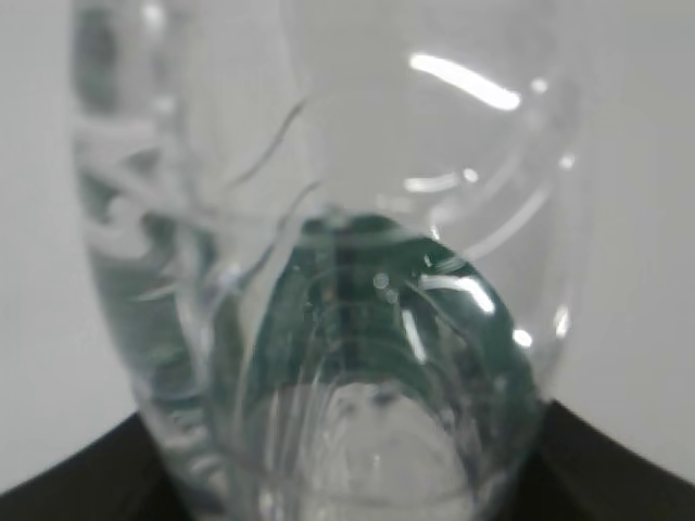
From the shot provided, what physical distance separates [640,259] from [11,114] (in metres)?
0.325

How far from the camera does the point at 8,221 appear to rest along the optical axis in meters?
0.267

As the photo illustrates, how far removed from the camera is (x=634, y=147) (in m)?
0.242

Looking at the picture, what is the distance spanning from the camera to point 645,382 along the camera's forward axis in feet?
0.745

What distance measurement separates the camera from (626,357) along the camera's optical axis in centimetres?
22.9

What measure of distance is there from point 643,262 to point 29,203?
291mm

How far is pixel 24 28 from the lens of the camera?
30.3 centimetres

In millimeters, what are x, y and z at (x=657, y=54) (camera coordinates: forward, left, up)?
(243, -139, 84)

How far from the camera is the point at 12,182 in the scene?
276 millimetres

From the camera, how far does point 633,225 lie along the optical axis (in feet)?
0.777

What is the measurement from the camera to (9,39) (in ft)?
0.994

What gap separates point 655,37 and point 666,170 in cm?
6.2

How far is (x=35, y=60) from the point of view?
299mm

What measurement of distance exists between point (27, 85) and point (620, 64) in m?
0.307

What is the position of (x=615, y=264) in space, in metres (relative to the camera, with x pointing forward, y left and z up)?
(0.236, -0.117, -0.011)

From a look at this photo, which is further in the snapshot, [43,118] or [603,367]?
[43,118]

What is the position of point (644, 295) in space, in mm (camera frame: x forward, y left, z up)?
(232, -127, -24)

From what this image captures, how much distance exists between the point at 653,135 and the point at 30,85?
31.8cm
